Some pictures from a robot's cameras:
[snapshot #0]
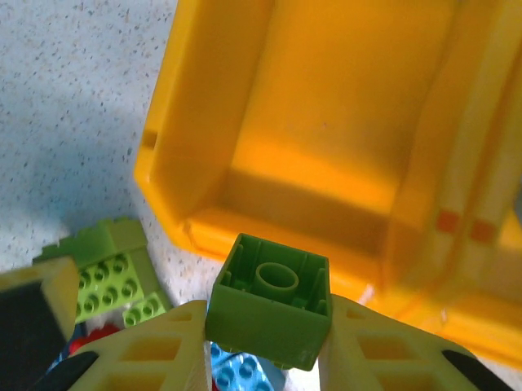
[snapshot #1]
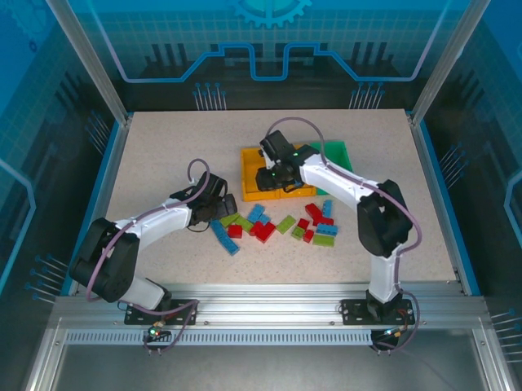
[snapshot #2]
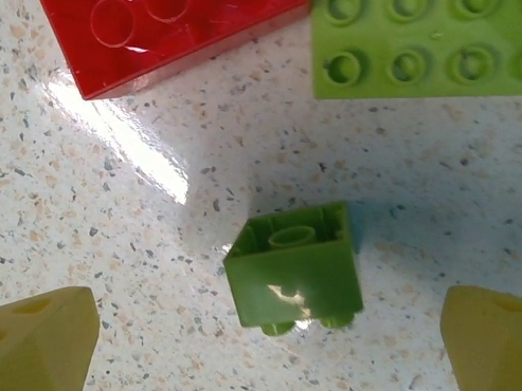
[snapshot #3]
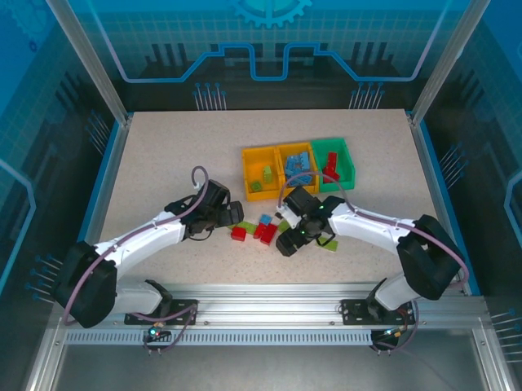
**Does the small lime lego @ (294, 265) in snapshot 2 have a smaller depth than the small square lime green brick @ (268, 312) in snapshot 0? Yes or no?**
No

